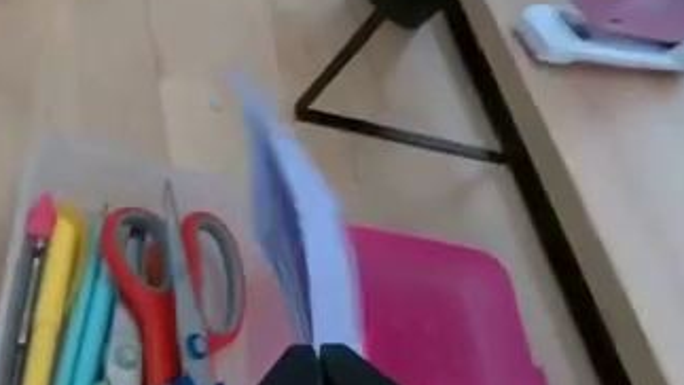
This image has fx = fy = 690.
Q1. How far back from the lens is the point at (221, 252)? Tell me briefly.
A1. Along the camera's viewing axis, the point at (221, 252) is 342 millimetres out.

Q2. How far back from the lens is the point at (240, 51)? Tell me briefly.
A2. Along the camera's viewing axis, the point at (240, 51) is 458 millimetres out.

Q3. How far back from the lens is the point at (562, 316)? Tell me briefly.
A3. Along the camera's viewing axis, the point at (562, 316) is 509 millimetres out.

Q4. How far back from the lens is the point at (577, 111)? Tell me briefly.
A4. Along the camera's viewing axis, the point at (577, 111) is 329 millimetres out.

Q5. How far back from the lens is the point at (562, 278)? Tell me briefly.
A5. Along the camera's viewing axis, the point at (562, 278) is 534 millimetres out.

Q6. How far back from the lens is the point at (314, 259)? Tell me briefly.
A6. Along the camera's viewing axis, the point at (314, 259) is 127 millimetres out.

